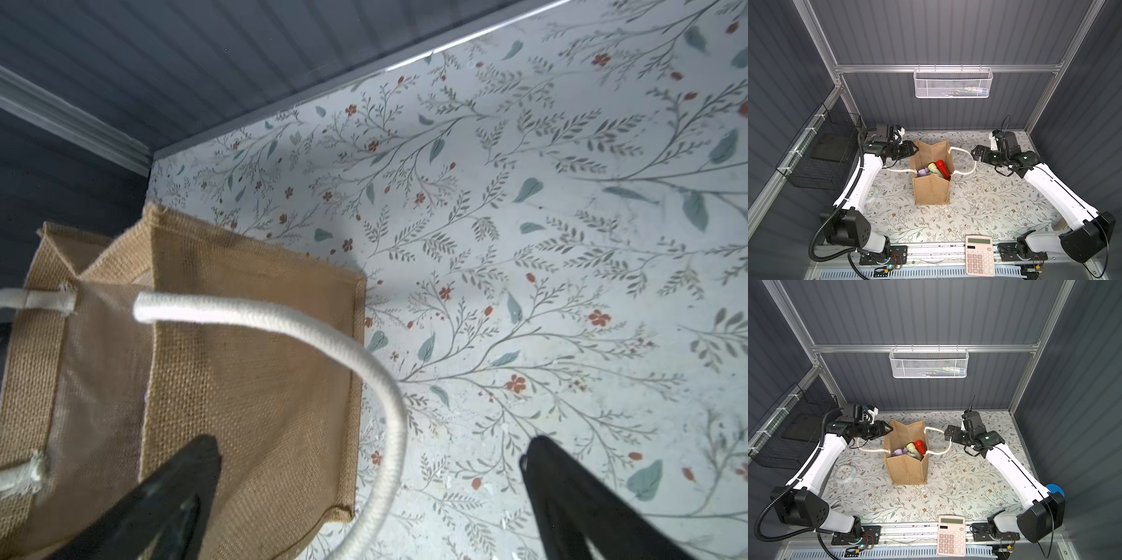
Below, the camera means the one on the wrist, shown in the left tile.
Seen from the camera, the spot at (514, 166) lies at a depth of thirty-four centimetres.
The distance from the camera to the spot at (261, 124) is fifty-five centimetres.
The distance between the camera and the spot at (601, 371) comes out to twenty-seven centimetres.
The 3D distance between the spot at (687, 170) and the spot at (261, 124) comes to fifty-seven centimetres.
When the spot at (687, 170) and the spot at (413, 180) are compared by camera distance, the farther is the spot at (413, 180).
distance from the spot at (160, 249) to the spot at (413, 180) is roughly twenty-nine centimetres
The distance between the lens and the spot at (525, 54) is thirty-six centimetres.
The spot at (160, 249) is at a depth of eighteen centimetres.
